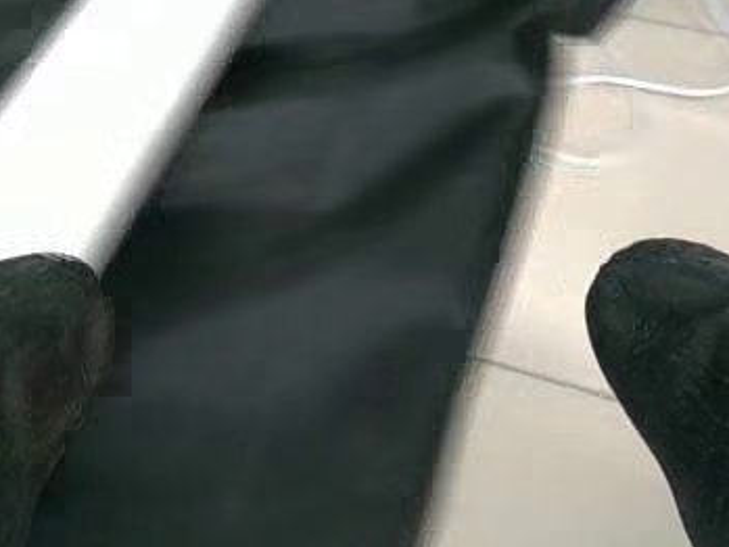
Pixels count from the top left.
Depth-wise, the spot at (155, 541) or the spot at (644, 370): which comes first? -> spot at (644, 370)
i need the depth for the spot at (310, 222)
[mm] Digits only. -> 185
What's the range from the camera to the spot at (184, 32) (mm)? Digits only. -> 190
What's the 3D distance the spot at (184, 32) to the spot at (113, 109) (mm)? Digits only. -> 27
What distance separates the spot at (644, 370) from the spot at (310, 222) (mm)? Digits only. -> 101
